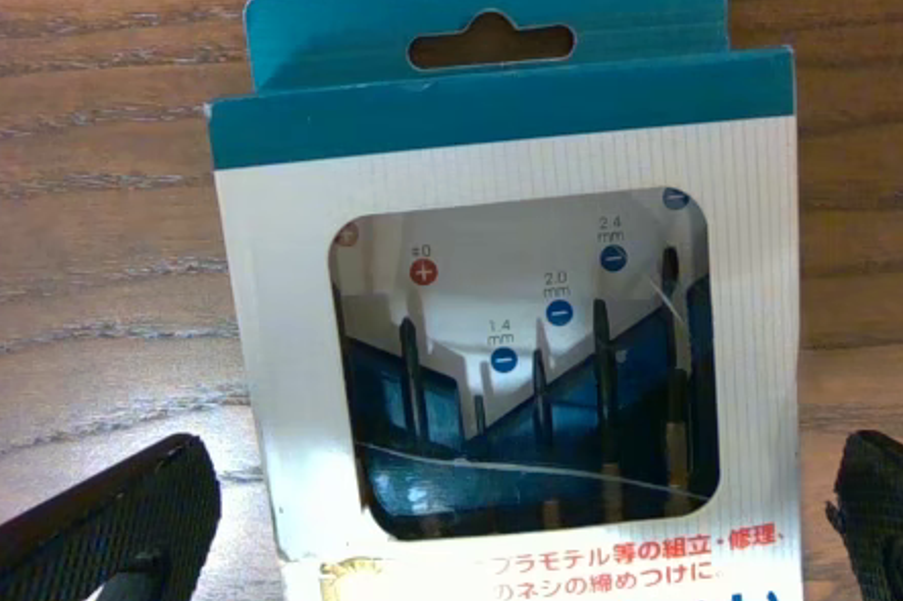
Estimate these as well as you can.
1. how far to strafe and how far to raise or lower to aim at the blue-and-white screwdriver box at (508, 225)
Adjust 0.0 inches left and 1.3 inches up.
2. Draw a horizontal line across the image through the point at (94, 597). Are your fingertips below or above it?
In the image, the fingertips are above the point at (94, 597).
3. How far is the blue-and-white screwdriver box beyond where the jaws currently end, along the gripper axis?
0.7 inches ahead.
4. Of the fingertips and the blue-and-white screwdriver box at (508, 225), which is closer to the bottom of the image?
The fingertips are closer to the bottom edge than the blue-and-white screwdriver box at (508, 225).
